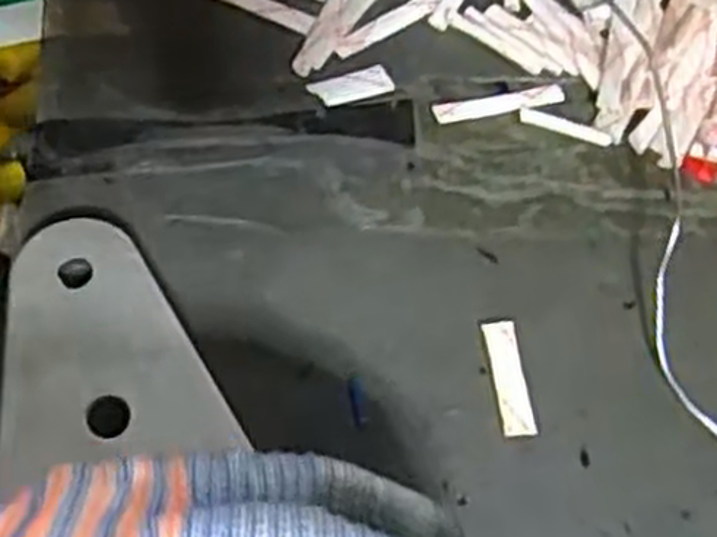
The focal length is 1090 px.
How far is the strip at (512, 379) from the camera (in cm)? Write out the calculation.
Edge pixels: (496, 320), (522, 438)
Physical size ≈ 2.8 cm
Size in the image = √((522 - 496)² + (438 - 320)²) = 121 px
Distance from the camera = focal length × physical size / size in the image = 1090 × 2.8 / 121 = 25.2 cm
